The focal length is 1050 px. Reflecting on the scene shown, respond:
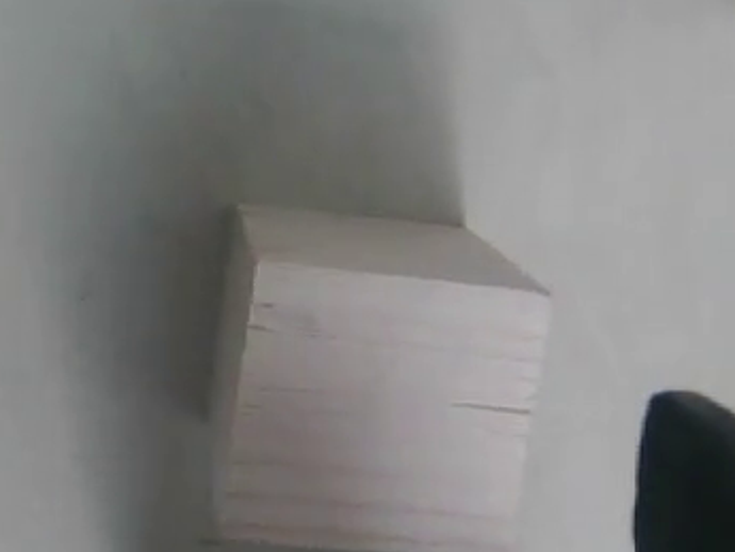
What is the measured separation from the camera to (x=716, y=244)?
237 mm

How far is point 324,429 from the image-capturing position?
0.572 ft

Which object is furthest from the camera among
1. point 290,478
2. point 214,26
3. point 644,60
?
point 644,60

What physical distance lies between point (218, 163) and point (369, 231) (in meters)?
0.034

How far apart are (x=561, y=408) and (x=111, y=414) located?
0.097 metres

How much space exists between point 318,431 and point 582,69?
0.099 m

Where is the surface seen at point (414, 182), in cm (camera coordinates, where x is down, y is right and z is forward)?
(-2.0, 1.0, 22.0)

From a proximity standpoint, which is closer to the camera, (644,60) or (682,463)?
(682,463)

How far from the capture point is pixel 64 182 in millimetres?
205

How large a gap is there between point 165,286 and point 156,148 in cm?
2.9

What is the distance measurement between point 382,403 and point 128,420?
6.8 centimetres

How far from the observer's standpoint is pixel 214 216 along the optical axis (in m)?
0.213

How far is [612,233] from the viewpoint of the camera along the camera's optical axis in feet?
0.759

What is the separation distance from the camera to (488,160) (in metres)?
0.222

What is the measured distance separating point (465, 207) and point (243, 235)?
0.055 metres

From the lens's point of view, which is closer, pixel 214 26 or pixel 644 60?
pixel 214 26

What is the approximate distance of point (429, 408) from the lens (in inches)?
6.98

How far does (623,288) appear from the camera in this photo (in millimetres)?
235

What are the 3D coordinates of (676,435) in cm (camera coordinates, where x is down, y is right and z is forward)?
(1.6, 3.1, 11.4)

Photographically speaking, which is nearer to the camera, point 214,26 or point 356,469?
point 356,469

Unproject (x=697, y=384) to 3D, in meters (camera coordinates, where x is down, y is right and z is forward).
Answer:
(0.023, 0.072, 0.244)

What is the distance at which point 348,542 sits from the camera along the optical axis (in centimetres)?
18.0

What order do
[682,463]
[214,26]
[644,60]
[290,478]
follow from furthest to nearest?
[644,60], [214,26], [290,478], [682,463]
